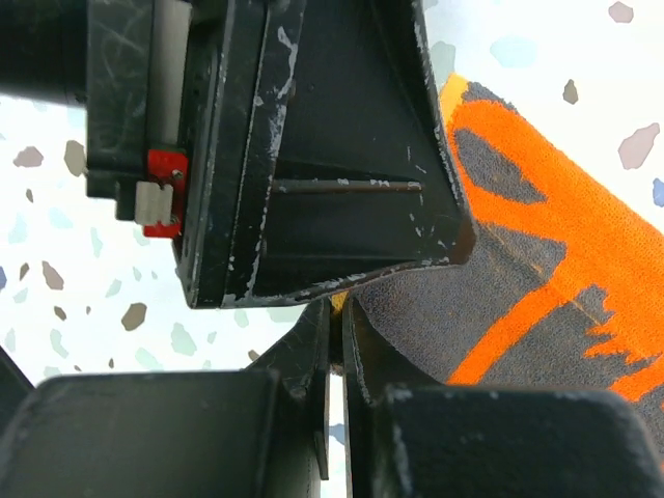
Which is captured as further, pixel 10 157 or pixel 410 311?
pixel 10 157

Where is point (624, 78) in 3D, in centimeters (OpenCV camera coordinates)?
(11.8, -7.4, 16.8)

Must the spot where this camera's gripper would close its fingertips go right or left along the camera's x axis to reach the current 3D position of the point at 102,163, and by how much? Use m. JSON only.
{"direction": "left", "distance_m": 0.045}

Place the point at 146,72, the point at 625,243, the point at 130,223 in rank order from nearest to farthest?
the point at 146,72 < the point at 625,243 < the point at 130,223

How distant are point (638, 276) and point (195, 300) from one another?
6.63 inches

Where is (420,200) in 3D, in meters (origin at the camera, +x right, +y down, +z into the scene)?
(0.021, -0.014, 0.105)

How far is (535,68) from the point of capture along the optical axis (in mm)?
175

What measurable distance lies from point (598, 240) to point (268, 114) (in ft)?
0.501

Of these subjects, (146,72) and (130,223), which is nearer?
(146,72)

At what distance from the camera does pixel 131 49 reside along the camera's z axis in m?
0.074

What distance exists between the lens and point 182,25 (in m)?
0.082

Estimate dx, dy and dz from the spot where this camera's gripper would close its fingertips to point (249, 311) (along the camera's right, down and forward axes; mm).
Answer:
(-47, 12, 67)

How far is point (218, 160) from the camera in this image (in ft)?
0.206

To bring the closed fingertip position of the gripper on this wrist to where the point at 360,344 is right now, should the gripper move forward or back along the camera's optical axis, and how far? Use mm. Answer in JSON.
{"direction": "back", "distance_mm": 54}

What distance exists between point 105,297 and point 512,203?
0.737 feet

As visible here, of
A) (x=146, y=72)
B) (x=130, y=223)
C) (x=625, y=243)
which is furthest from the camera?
(x=130, y=223)

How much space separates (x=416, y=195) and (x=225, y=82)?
58 mm

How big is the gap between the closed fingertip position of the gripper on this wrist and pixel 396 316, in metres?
0.043

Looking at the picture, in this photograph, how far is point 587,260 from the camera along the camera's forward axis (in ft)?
0.534

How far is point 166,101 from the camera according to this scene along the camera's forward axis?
0.283ft

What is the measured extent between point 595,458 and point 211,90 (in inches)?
2.55

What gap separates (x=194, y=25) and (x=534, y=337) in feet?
0.537

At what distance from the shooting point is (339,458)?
0.692ft

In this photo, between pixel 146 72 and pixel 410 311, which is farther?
pixel 410 311

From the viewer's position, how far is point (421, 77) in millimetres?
85

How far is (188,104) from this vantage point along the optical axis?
88 millimetres

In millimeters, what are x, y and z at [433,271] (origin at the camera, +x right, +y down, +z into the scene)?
(40, 7, 176)
